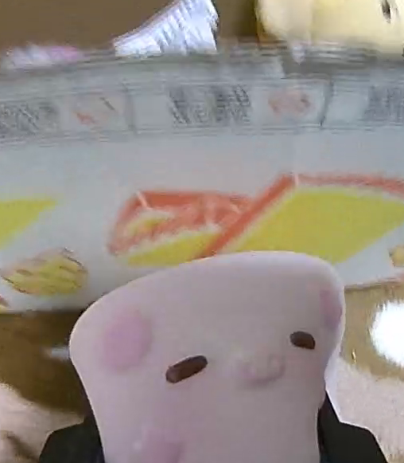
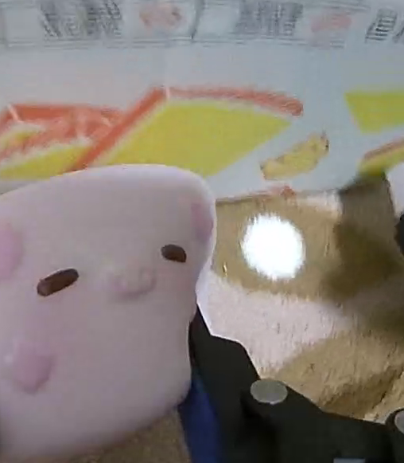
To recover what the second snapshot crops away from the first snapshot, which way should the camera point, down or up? Up
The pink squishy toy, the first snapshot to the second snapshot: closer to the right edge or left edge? Left edge
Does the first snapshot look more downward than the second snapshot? No
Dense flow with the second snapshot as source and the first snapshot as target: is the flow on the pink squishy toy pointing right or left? Right
